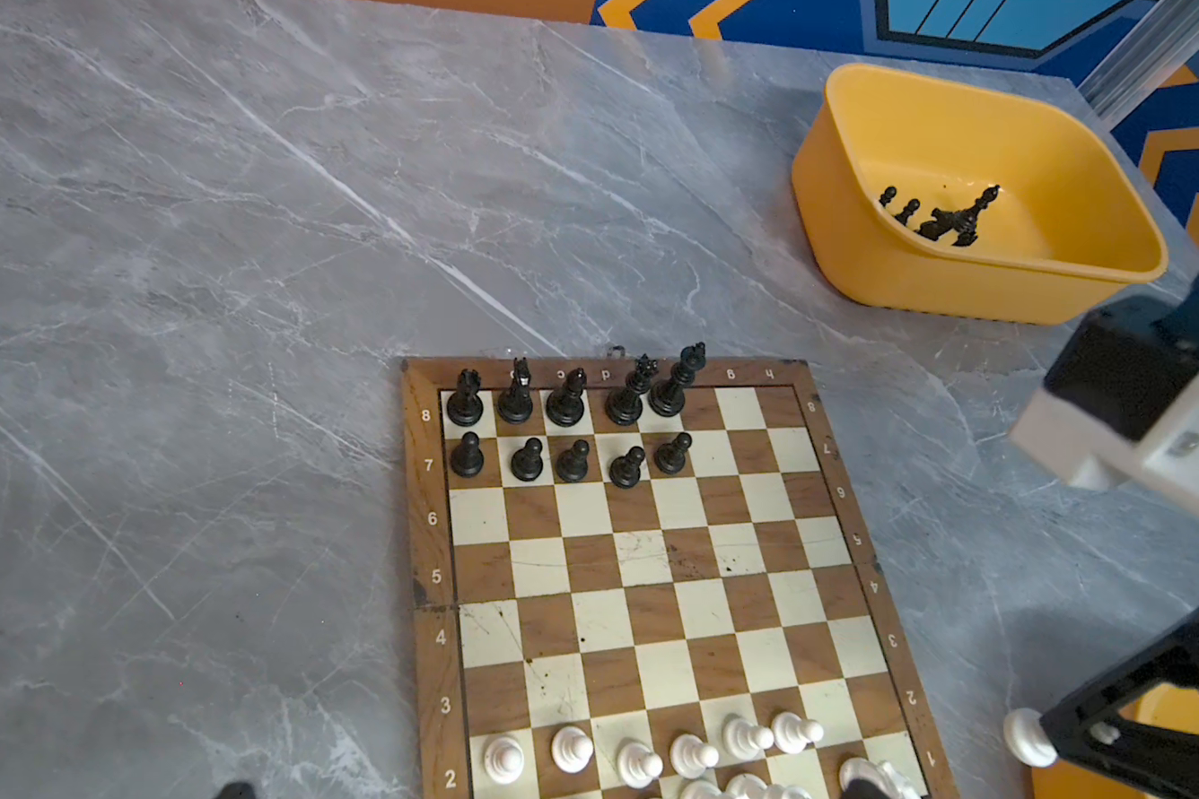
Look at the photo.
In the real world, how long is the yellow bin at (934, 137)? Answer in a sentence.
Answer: It comes to about 10.2 inches.
